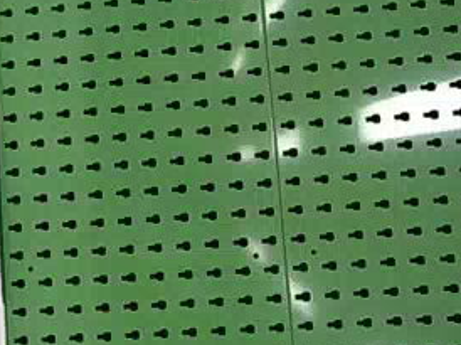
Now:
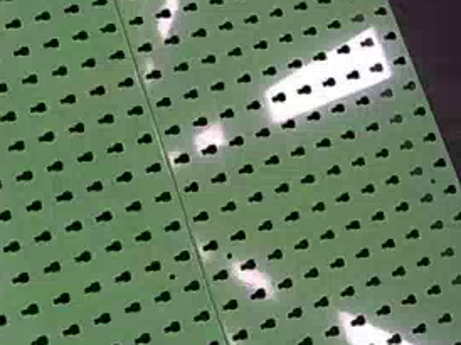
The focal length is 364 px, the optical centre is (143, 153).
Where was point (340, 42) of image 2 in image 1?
[456, 76]
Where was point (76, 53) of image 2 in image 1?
[192, 35]
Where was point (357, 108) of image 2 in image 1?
[456, 147]
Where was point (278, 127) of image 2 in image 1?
[364, 146]
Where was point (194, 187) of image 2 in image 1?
[270, 183]
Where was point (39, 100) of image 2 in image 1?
[150, 72]
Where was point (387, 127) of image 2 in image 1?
out of view
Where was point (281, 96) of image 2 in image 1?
[376, 118]
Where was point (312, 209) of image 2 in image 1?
[380, 232]
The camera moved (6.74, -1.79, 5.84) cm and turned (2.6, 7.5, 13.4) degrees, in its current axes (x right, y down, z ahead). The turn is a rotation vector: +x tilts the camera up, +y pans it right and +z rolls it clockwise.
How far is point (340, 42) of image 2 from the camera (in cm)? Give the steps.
Same point in image 1: (456, 76)
Lens distortion: small
Corrected for the turn = (456, 76) rotated by (-2.6, -7.5, -13.4) degrees = (358, 41)
Shift in x = 358 - 340 = 18 px
Pixels from centre = 358 - 143 = 215 px
Depth = (focal length * move right - pixels from centre * move ahead) / shift = (364 * 6.74 - 215 * 5.84) / 18 = (2453.36 - 1255.6) / 18 = 1197.76 / 18 = 66.5 cm
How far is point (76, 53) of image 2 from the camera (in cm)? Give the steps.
Same point in image 1: (192, 35)
Lens distortion: small
Corrected for the turn = (192, 35) rotated by (-2.6, -7.5, -13.4) degrees = (118, 51)
Shift in x = 118 - 76 = 42 px
Pixels from centre = 118 - 143 = -25 px
Depth = (focal length * move right - pixels from centre * move ahead) / shift = (364 * 6.74 - (-25) * 5.84) / 42 = (2453.36 - (-146)) / 42 = 2599.36 / 42 = 61.9 cm
